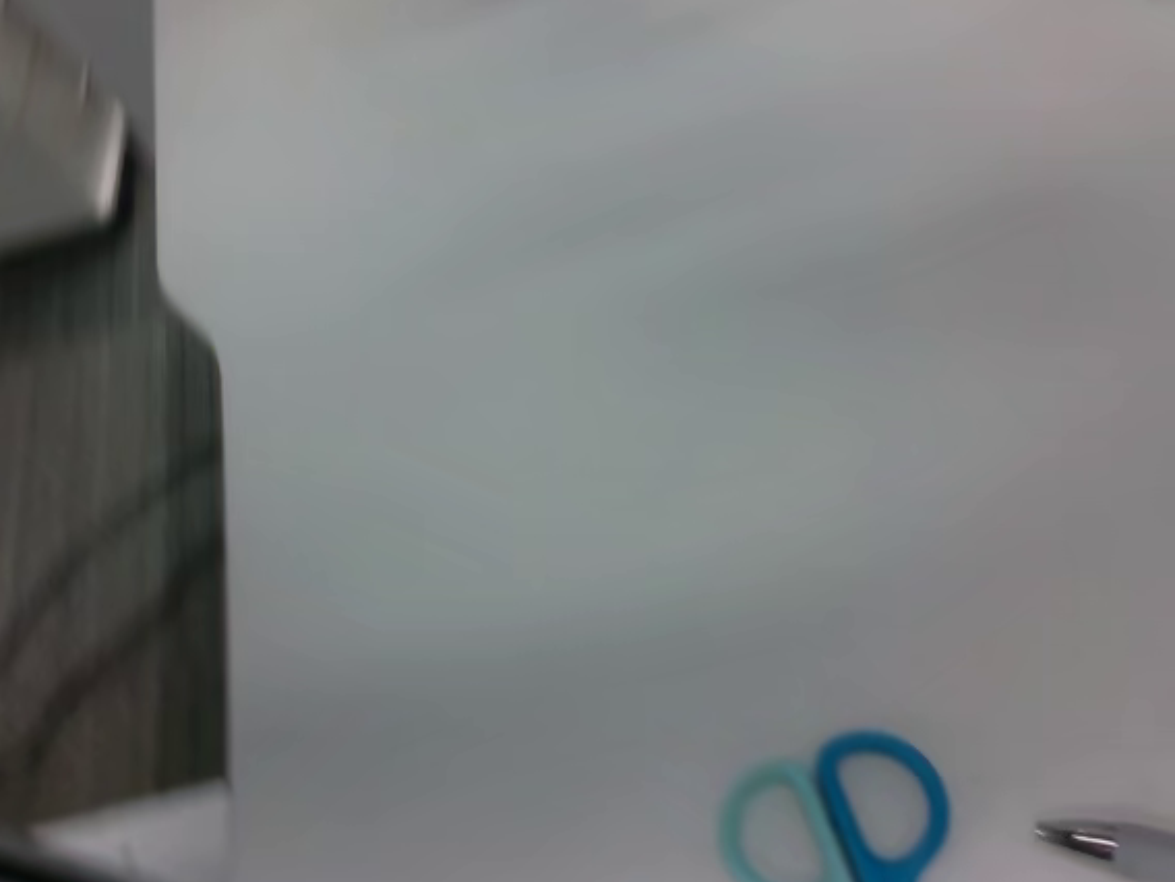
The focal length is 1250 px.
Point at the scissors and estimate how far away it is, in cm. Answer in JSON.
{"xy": [859, 878], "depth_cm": 28.4}
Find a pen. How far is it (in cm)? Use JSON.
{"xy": [1136, 851], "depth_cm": 26.7}
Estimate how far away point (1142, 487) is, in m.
0.315
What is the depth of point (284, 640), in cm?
36.7
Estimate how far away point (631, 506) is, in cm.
35.6
